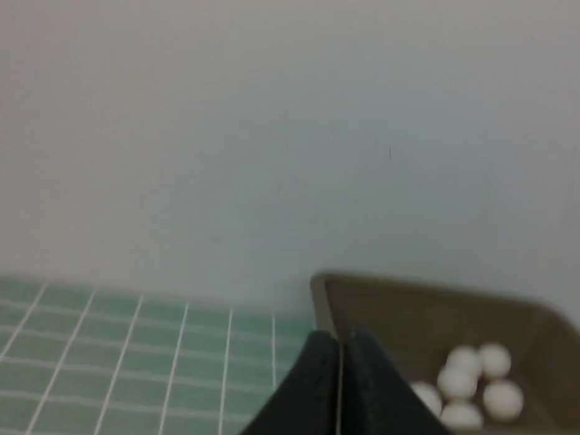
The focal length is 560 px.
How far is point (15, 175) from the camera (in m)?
0.456
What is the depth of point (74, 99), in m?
0.428
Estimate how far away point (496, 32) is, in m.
0.434
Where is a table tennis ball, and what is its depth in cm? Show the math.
Pixel: (504, 400)
Edges: (483, 401), (523, 401)
Size in the image = 523 − 483 = 40 px
Real size ≈ 3.2 cm
Depth = focal length × real size ÷ size in the image = 560 × 3.2 ÷ 40 = 44.8 cm
